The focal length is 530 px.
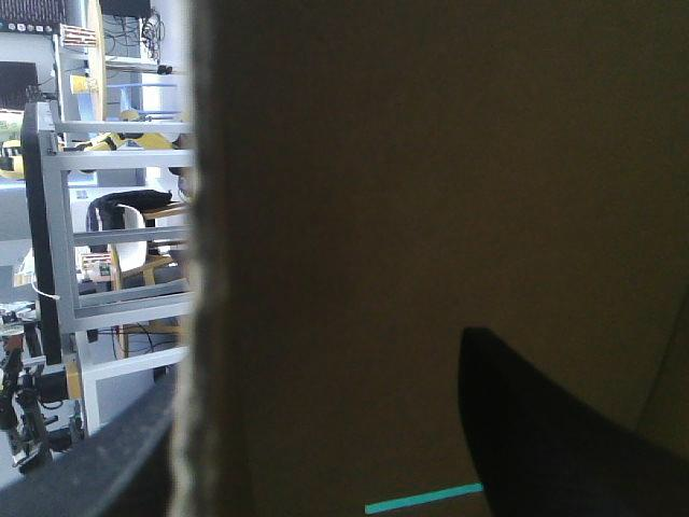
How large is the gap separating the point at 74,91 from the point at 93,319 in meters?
3.25

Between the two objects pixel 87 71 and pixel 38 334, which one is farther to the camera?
pixel 87 71

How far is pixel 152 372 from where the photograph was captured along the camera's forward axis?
10.416 feet

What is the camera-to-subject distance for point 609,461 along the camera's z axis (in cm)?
6.8

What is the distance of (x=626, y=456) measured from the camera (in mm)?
70

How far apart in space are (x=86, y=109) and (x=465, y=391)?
17.851ft

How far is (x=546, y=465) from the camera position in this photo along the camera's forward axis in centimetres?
7.5

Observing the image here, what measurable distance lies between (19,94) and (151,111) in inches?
46.01

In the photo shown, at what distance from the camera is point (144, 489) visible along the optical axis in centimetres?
7.0

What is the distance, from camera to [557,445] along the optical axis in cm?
7.3

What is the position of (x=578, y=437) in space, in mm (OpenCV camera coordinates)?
(33, 29, 75)

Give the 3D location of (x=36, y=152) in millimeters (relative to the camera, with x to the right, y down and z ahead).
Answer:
(-1200, -315, 2122)

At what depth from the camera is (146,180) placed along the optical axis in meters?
5.43

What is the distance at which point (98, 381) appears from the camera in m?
2.48

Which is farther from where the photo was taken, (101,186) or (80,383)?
(101,186)

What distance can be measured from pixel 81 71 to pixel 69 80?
136 millimetres

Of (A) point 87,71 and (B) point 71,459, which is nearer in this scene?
(B) point 71,459

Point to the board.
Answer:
(432,194)
